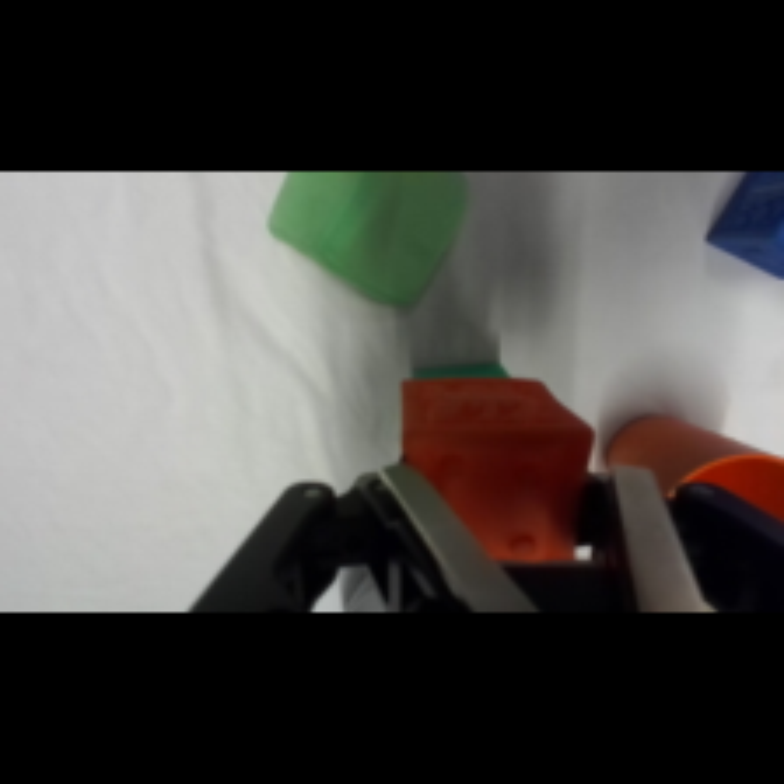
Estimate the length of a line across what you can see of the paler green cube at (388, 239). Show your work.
Real span ≈ 9.2 cm
Edges: (285, 239), (453, 239)
Span in the image = 453 - 285 = 168 px
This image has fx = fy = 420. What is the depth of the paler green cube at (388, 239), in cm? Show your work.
Depth = focal length × real span / span in the image = 420 × 9.2 / 168 = 23.0 cm
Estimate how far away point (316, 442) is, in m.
0.30
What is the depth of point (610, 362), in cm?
27.2
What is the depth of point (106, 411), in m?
0.30
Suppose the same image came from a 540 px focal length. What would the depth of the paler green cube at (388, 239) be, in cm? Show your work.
Depth = focal length × real span / span in the image = 540 × 9.2 / 168 = 29.6 cm
